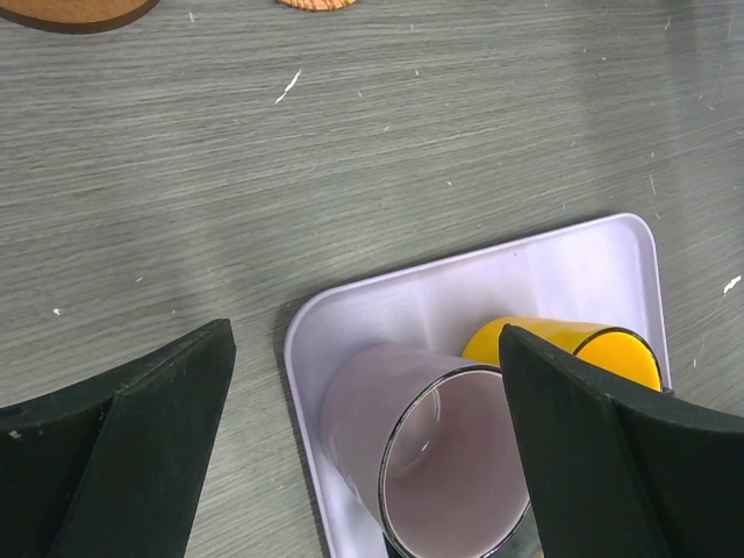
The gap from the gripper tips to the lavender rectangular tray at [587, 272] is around 25.8 centimetres.
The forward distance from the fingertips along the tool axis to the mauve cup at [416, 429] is 2.3 centimetres.
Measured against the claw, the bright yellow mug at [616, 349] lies right.
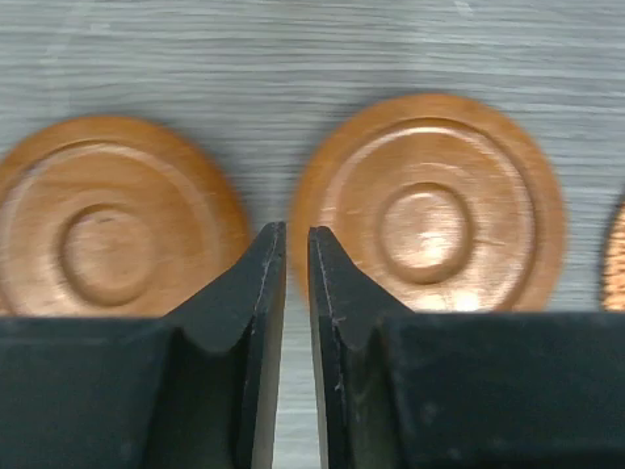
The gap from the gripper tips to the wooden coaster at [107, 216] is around 8.7 centimetres.
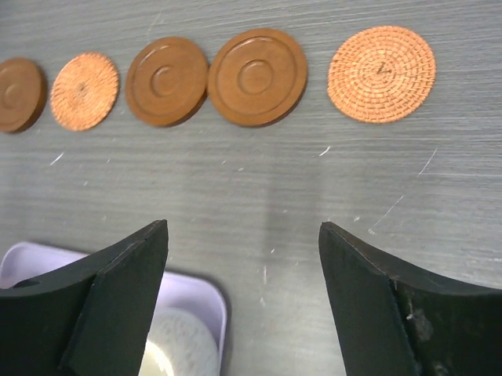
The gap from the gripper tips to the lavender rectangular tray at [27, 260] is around 37.6 centimetres.
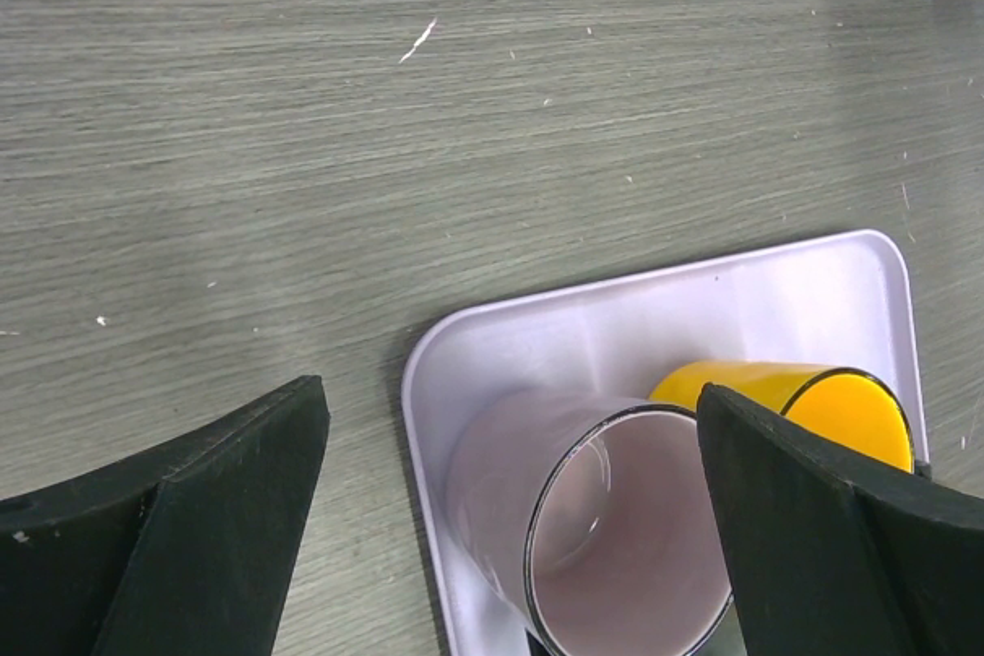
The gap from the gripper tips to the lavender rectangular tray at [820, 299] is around 27.1 centimetres.
